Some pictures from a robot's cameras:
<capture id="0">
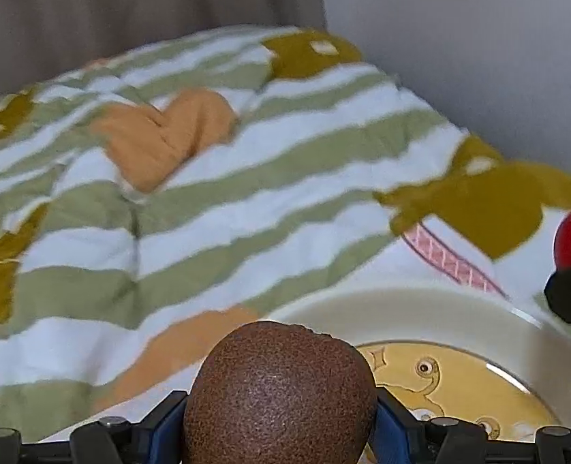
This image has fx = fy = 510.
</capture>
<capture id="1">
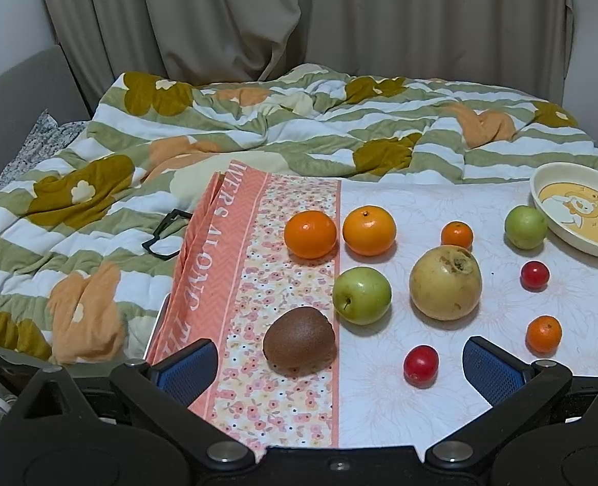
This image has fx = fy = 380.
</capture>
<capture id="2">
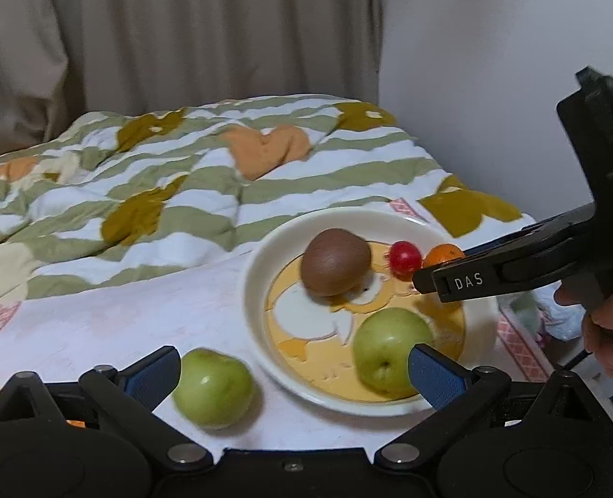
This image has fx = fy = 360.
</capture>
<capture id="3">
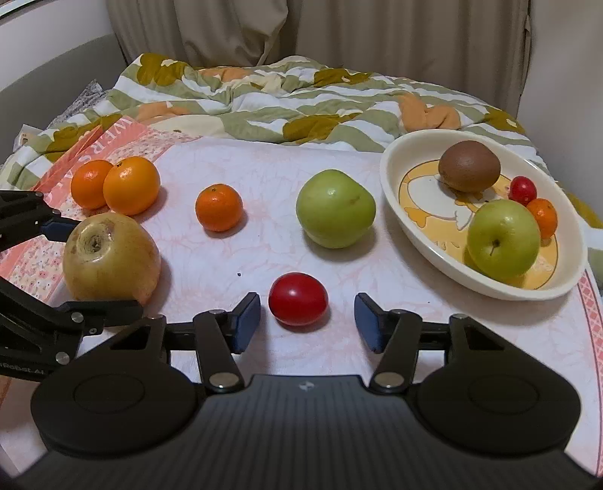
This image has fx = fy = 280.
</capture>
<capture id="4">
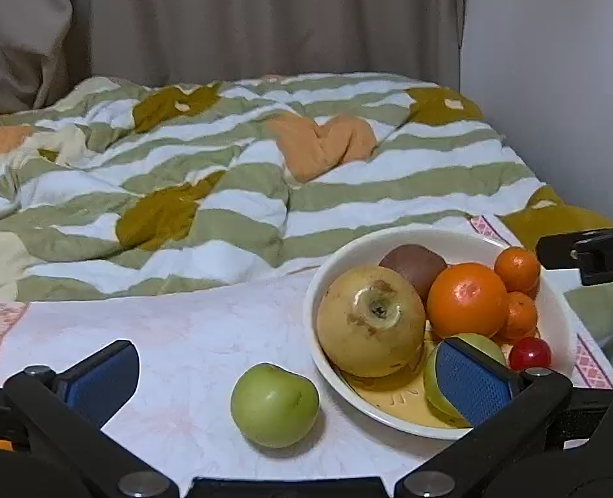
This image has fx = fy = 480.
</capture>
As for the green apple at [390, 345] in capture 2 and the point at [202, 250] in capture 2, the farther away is the point at [202, 250] in capture 2.
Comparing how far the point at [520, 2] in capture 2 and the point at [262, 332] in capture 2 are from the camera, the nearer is the point at [262, 332] in capture 2.
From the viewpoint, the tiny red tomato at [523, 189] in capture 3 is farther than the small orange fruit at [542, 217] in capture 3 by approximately 33 mm.
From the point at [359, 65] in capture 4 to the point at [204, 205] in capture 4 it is 936 mm.
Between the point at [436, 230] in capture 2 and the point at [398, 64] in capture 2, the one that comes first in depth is the point at [436, 230] in capture 2.
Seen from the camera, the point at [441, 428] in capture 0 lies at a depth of 103 mm.
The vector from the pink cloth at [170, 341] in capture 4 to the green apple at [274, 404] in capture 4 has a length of 125 mm.
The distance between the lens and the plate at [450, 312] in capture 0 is 238 mm.
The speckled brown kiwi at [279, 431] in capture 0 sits 116 mm from the camera.
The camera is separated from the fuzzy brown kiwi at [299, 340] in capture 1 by 318 mm.
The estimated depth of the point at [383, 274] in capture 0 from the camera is 304 mm.
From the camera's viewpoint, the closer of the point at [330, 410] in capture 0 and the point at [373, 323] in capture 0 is the point at [330, 410] in capture 0.
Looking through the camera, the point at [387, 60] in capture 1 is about 1437 mm away.
